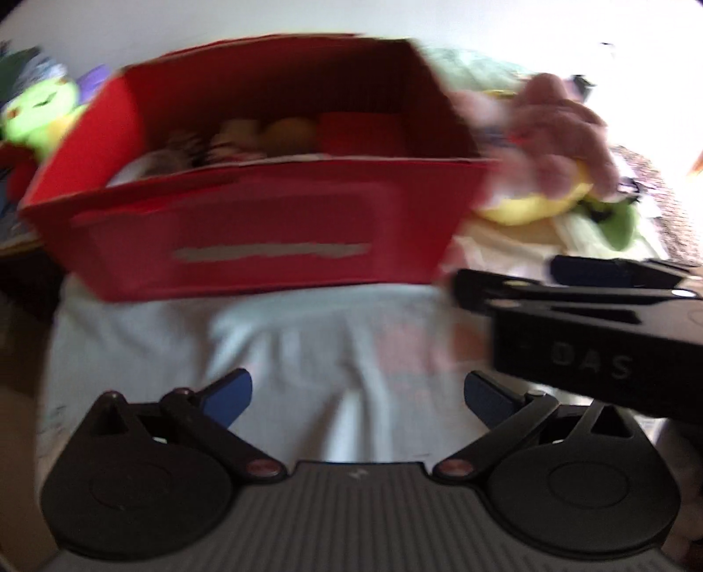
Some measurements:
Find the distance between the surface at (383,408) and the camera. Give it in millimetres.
224 millimetres
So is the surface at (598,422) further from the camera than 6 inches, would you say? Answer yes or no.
No
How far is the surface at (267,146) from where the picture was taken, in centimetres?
26.7 centimetres
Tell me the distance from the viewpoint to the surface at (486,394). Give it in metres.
0.114 metres
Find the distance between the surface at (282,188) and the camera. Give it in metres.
0.159 metres
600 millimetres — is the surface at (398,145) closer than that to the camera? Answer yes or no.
Yes
